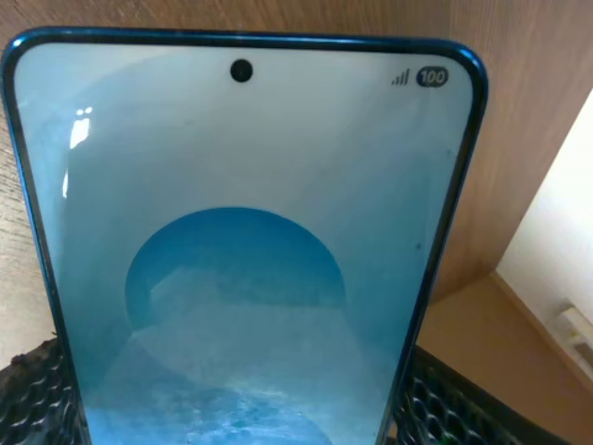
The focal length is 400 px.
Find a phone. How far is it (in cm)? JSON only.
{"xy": [243, 160], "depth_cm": 6.9}
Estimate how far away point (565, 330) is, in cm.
73.5
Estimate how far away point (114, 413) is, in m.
0.094
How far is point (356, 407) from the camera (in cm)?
9.3
